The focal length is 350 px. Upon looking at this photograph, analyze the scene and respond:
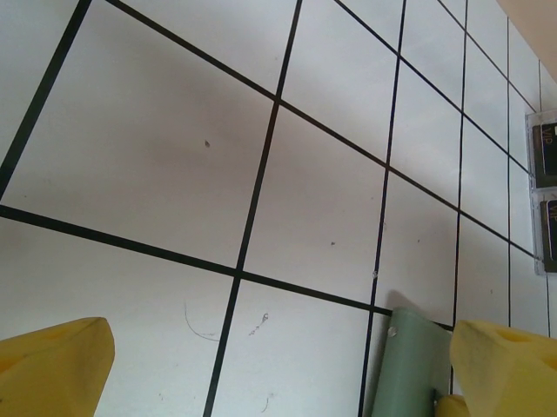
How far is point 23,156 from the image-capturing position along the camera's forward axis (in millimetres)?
123

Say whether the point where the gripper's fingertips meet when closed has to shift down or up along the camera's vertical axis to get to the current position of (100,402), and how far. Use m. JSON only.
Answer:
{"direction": "down", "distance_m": 0.038}

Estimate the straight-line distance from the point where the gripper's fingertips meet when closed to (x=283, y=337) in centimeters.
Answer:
8.9

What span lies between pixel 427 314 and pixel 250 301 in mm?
153

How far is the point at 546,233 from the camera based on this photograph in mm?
389

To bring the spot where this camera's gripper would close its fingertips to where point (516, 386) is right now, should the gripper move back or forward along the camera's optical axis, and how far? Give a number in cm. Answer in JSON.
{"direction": "back", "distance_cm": 2.4}

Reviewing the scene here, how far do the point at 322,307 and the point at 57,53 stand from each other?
17.3 centimetres

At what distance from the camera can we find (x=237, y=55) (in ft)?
0.603

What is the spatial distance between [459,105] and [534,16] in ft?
0.829

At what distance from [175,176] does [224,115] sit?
43 millimetres

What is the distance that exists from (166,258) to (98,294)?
0.029 m

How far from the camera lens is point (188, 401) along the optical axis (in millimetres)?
145

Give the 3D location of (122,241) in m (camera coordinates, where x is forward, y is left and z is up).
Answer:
(0.139, 0.063, -0.012)

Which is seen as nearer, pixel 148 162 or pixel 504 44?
pixel 148 162

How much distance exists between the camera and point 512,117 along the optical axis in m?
0.399

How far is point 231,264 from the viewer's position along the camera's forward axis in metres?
0.166

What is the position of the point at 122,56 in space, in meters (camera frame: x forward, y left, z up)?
(0.149, 0.067, 0.067)

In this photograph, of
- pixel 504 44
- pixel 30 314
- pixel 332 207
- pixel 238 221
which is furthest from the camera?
pixel 504 44

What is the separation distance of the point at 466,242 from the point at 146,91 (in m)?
0.279

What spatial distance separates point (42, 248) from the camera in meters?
0.123

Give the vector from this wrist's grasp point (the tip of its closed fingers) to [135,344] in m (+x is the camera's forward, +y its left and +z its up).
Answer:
(0.043, 0.058, -0.019)

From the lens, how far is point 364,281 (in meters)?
0.218

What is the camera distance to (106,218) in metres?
0.137

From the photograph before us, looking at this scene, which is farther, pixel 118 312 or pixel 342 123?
pixel 342 123

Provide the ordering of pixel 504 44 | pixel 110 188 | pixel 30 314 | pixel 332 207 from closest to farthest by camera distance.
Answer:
pixel 30 314
pixel 110 188
pixel 332 207
pixel 504 44

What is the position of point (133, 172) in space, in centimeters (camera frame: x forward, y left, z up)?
(14.5, 6.1, 1.6)

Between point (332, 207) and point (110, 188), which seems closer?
point (110, 188)
